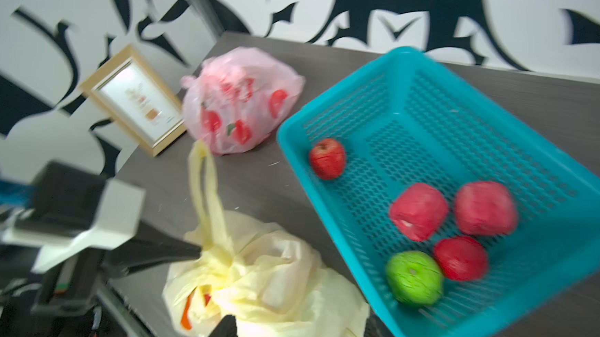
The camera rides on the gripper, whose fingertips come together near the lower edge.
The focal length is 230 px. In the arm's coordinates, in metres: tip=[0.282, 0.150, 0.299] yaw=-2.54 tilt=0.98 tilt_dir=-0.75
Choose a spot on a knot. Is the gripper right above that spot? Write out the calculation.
Knot: at (214, 257)
Spot straight below the gripper: (364, 324)
Error right in the picture ≈ -0.138 m
Error up in the picture ≈ 0.058 m
Picture right, in the arm's axes = (cos(yaw), sin(yaw)) = (cos(-2.54), sin(-2.54)) = (-0.824, -0.566)
Picture up, in the arm's axes = (-sin(yaw), cos(yaw)) = (0.566, -0.824)
Move = error right × picture right + error up × picture up = -0.138 × (-0.824, -0.566) + 0.058 × (0.566, -0.824) = (0.147, 0.030) m
Target = tip + move = (0.282, 0.150) + (0.147, 0.030) = (0.429, 0.180) m
Length of the move = √(0.147² + 0.030²) = 0.150 m
Lined up (within 0.02 m)? 0.150 ≥ 0.02, so no
